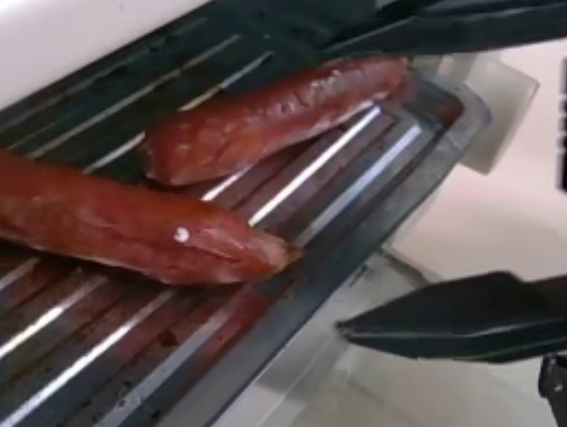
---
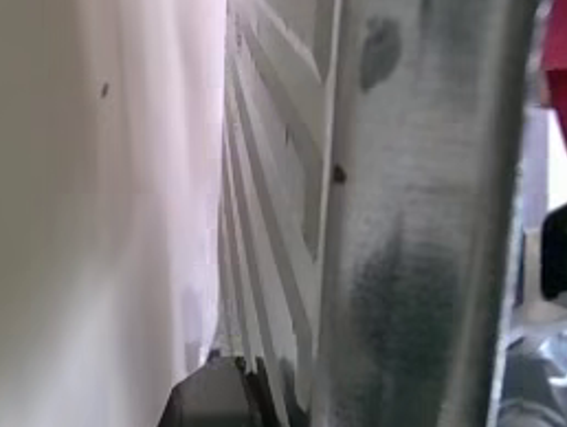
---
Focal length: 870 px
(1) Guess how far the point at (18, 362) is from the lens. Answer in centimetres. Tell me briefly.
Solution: Approximately 15.1 centimeters.
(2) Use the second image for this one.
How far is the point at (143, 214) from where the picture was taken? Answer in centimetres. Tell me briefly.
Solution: Around 26.9 centimeters.
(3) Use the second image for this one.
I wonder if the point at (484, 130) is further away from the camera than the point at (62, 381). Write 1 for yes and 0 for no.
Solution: 0
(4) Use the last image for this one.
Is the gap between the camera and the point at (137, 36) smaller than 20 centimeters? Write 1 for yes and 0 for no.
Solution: 0
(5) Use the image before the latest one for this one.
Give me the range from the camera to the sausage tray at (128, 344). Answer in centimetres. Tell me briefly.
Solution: About 17.9 centimeters from the camera.
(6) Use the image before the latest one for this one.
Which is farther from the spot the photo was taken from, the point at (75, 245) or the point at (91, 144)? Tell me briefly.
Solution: The point at (91, 144), I'd say.
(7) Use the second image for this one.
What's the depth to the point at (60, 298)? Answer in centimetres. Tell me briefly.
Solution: 17.8 centimeters, roughly.
